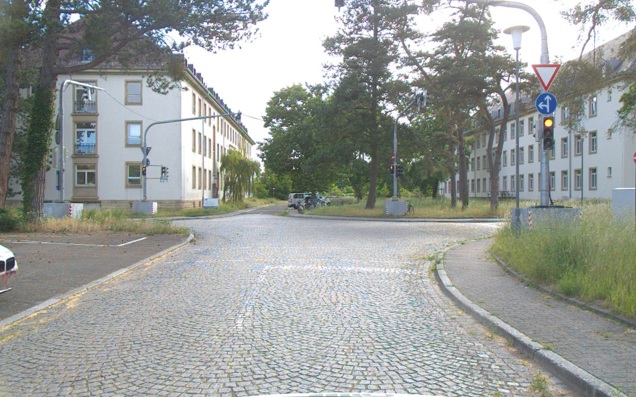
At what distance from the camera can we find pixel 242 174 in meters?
66.9

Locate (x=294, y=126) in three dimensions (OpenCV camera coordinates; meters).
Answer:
(-2.99, -6.83, 56.00)

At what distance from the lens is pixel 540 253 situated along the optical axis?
32.1ft

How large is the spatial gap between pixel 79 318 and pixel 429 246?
11880 millimetres

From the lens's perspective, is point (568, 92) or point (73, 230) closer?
point (568, 92)

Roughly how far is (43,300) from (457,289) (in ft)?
21.3

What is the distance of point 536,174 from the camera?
67372 millimetres

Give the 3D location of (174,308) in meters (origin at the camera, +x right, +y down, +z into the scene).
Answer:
(-2.04, 1.48, 7.33)

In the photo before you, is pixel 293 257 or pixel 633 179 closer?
pixel 293 257

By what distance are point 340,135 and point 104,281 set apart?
32.0m

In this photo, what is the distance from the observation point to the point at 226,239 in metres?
19.2

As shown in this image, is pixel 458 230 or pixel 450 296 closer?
pixel 450 296

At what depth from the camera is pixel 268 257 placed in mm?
13388

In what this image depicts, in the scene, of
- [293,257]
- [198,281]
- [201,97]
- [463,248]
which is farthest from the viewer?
[201,97]

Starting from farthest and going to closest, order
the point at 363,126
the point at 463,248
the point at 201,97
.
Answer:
1. the point at 201,97
2. the point at 363,126
3. the point at 463,248

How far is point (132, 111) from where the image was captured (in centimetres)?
4719

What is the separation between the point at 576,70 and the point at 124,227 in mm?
16747

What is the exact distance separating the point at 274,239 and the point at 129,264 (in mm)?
6970

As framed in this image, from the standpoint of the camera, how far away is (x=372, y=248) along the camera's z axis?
51.5 ft

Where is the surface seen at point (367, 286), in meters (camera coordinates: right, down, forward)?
(0.77, 1.50, 9.28)

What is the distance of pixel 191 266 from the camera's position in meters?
11.9

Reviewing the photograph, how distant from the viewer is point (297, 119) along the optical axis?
5532 cm

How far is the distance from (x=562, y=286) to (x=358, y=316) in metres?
3.17
